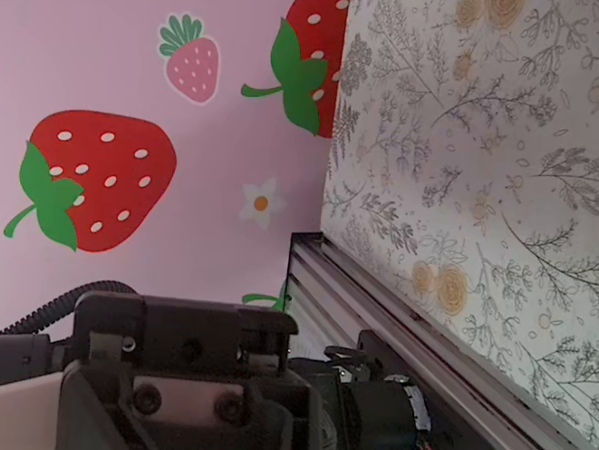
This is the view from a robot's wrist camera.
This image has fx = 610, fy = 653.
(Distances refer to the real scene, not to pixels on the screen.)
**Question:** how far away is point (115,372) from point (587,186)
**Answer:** 13.9 inches

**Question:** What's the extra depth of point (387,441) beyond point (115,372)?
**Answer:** 15.2 inches

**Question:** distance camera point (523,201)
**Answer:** 18.5 inches

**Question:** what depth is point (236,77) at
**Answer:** 29.3 inches

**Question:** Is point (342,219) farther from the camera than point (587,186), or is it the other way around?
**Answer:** point (342,219)

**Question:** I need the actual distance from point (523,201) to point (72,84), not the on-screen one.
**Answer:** 18.7 inches

